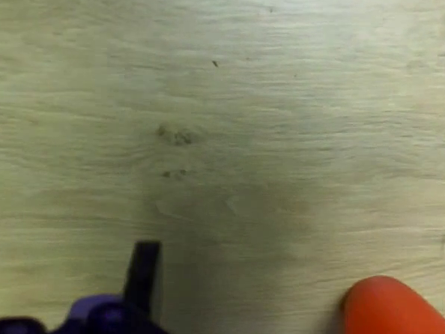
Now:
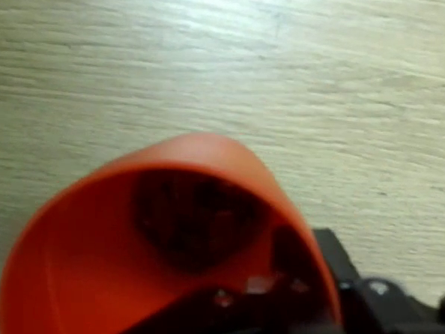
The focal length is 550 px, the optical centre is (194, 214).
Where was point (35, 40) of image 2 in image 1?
[286, 286]
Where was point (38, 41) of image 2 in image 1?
[288, 287]
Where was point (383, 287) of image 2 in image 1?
on the gripper
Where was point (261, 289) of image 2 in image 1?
on the gripper
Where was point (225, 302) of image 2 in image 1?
on the gripper
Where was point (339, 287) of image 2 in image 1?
on the gripper
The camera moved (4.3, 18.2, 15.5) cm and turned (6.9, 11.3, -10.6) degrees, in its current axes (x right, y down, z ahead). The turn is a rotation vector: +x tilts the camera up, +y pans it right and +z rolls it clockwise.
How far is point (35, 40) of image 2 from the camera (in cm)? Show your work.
Match in image 1: (286, 286)
Lens distortion: small
Corrected for the turn = (286, 286) rotated by (-6.9, -11.3, 10.6) degrees = (157, 359)
Shift in y = 359 - 40 = 319 px
Pixels from centre = 359 - 214 = 145 px
Depth = (focal length * move down - pixels from centre * move ahead) / shift = (550 * 18.2 - 145 * 15.5) / 319 = (10010 - 2247.5) / 319 = 7762.5 / 319 = 24.3 cm
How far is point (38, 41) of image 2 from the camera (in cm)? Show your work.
Match in image 1: (288, 287)
Lens distortion: small
Corrected for the turn = (288, 287) rotated by (-6.9, -11.3, 10.6) degrees = (159, 361)
Shift in y = 361 - 41 = 320 px
Pixels from centre = 361 - 214 = 147 px
Depth = (focal length * move down - pixels from centre * move ahead) / shift = (550 * 18.2 - 147 * 15.5) / 320 = (10010 - 2278.5) / 320 = 7731.5 / 320 = 24.2 cm
